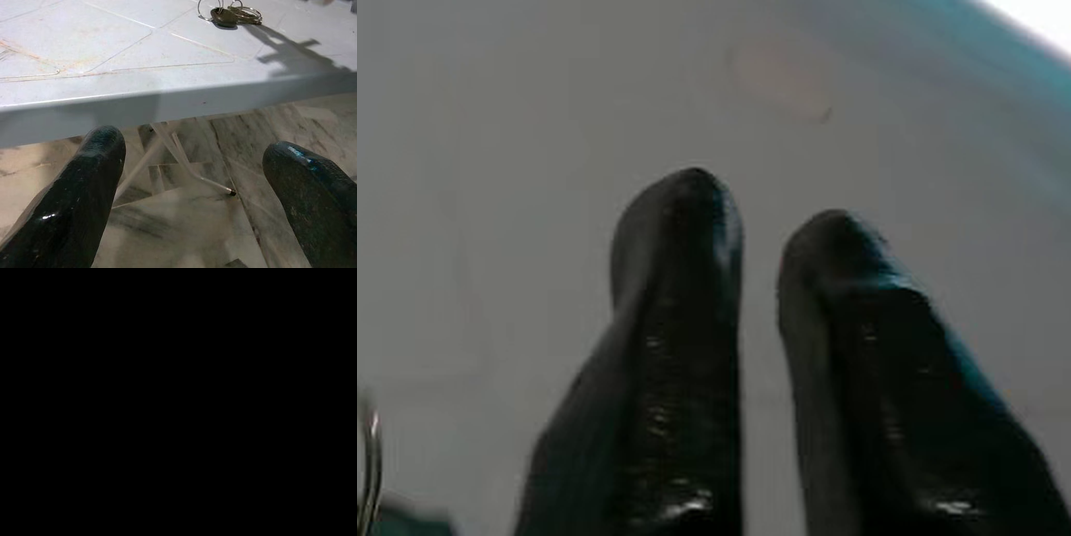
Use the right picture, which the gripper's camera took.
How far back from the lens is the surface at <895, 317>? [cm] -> Around 7.5 centimeters.
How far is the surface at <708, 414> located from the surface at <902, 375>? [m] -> Around 0.016 meters.
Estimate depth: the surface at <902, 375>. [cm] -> Around 6.9 centimeters.
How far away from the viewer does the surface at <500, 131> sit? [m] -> Around 0.226 meters.
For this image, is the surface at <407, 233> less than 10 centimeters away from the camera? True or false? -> False.
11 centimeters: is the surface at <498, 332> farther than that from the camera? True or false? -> True.
